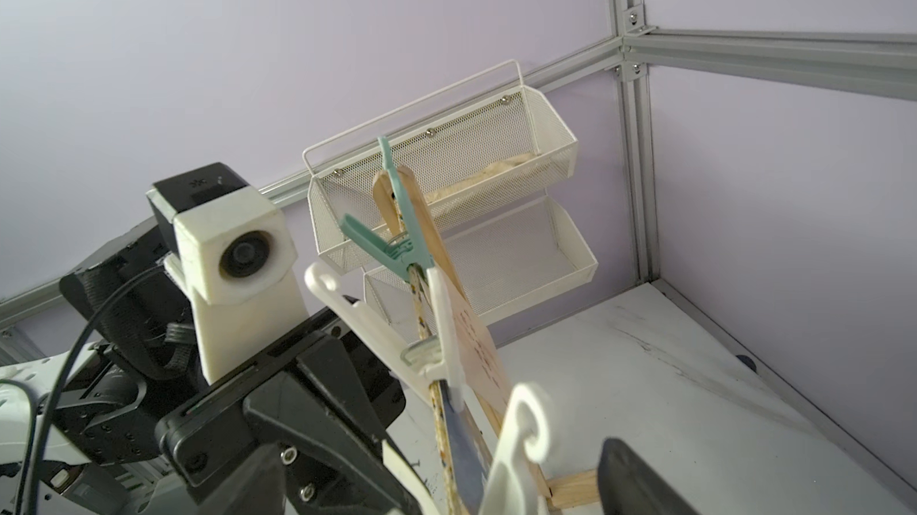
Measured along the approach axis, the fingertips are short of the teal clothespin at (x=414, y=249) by 96 mm.
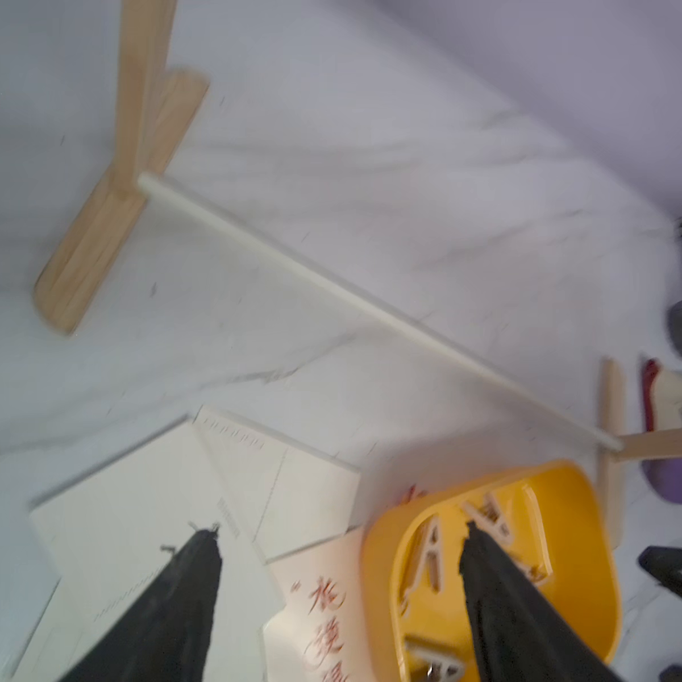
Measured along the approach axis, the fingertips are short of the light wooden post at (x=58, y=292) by 169 mm.
